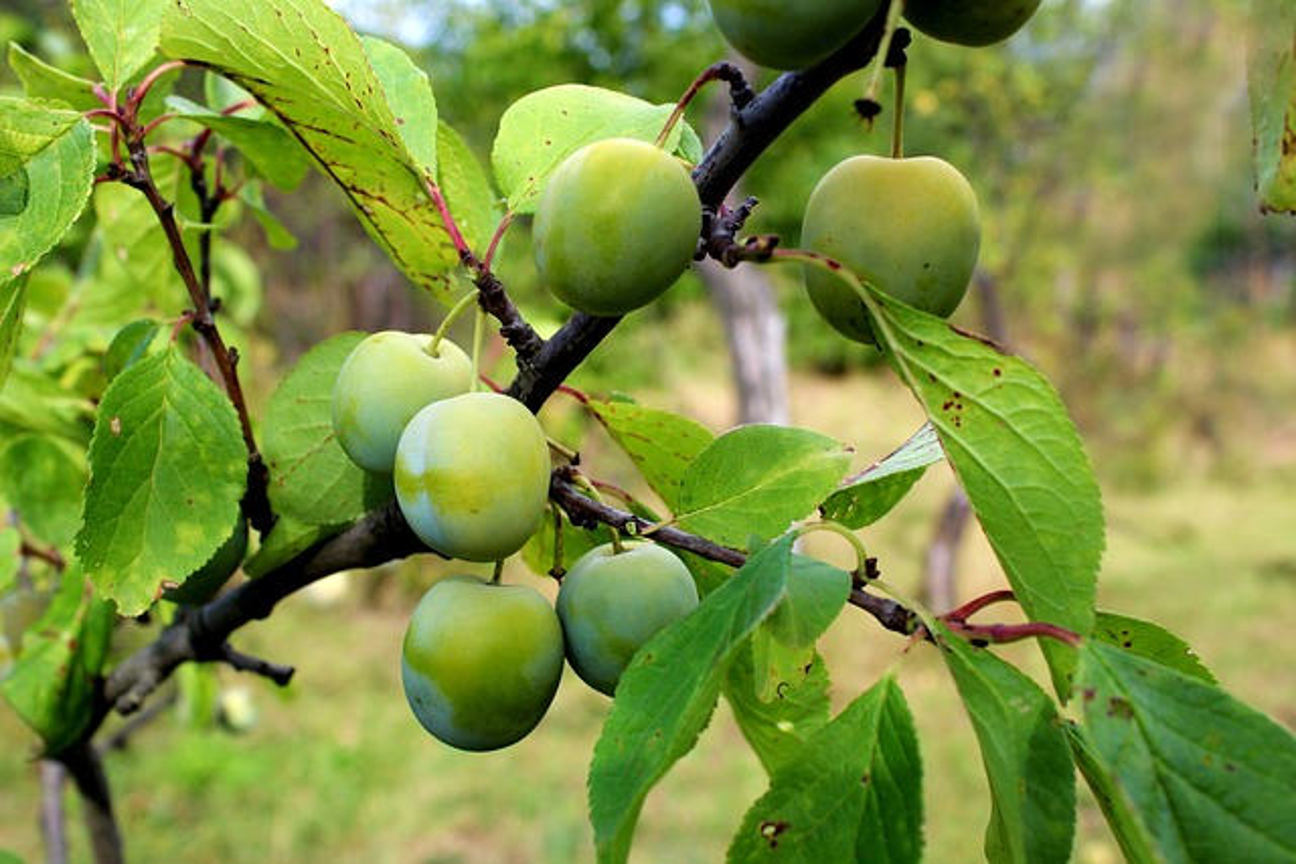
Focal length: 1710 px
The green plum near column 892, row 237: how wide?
35 millimeters.
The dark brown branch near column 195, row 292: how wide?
4 millimeters.
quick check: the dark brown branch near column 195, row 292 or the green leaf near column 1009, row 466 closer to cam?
The green leaf.
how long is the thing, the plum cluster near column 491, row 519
86 millimeters.
